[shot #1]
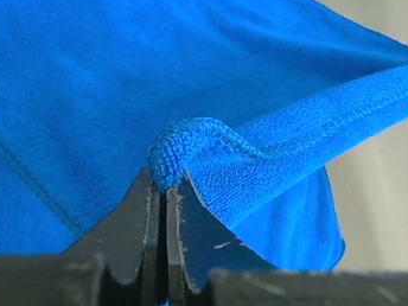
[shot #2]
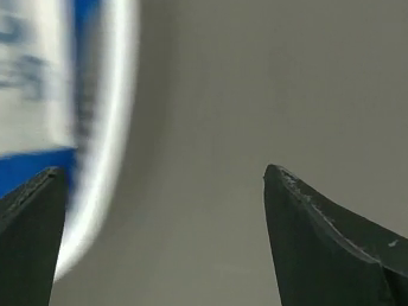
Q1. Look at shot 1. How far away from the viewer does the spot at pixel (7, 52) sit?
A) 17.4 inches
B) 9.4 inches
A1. B) 9.4 inches

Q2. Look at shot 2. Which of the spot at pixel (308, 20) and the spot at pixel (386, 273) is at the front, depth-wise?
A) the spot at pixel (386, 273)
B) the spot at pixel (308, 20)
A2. A) the spot at pixel (386, 273)

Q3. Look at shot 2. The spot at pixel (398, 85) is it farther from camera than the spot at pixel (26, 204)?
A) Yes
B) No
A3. A) Yes

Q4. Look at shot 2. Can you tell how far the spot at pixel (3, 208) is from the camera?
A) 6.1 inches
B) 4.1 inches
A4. B) 4.1 inches

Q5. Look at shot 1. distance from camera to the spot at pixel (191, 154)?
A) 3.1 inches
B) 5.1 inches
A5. B) 5.1 inches

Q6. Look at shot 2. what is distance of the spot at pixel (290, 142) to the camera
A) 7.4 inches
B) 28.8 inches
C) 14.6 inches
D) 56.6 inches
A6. C) 14.6 inches

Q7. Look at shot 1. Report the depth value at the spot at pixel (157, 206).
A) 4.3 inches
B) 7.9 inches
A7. A) 4.3 inches

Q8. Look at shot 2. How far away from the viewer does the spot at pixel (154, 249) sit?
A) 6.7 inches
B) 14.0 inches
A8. B) 14.0 inches

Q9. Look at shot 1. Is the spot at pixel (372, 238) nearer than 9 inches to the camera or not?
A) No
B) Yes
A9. A) No

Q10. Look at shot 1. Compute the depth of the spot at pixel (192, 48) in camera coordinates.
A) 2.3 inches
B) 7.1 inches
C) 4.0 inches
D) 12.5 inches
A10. D) 12.5 inches

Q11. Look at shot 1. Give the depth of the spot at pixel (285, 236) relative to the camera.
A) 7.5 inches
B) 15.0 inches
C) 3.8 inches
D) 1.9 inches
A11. B) 15.0 inches

